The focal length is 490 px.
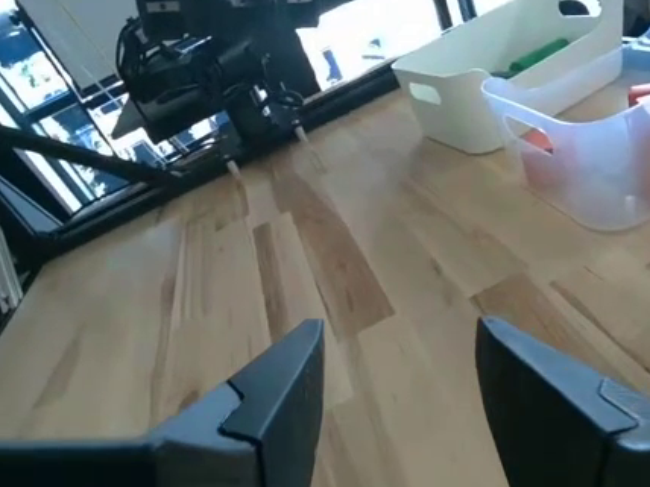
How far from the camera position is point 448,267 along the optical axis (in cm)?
34.3

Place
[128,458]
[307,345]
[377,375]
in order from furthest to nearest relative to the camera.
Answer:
[377,375] > [307,345] > [128,458]

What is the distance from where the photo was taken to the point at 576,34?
509 mm

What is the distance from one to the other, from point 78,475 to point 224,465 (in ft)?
0.051

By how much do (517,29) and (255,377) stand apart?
602 mm

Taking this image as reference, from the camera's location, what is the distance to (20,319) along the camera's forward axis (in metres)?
0.599

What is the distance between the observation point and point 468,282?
32.2 centimetres

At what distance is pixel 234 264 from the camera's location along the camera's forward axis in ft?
1.580

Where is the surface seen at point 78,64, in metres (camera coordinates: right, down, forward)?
(-1.351, -0.984, 2.803)

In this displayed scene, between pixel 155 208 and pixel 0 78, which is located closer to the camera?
pixel 155 208

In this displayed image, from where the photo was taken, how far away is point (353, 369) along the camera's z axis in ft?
0.990

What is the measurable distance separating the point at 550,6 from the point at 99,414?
585 millimetres

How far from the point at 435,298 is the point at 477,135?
193 millimetres

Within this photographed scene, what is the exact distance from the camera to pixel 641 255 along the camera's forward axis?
0.277 metres

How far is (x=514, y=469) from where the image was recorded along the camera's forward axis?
0.274 feet

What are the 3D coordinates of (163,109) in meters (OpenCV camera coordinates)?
(-0.242, -0.201, 0.762)

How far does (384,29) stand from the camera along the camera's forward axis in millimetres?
2442

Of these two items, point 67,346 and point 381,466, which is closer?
point 381,466

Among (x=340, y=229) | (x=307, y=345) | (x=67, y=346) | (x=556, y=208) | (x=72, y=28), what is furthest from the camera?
(x=72, y=28)

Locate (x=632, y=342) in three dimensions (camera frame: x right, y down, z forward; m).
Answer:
(0.155, 0.050, 0.236)

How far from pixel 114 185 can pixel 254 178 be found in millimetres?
267

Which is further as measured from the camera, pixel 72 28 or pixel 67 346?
pixel 72 28

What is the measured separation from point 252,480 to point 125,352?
0.415 metres
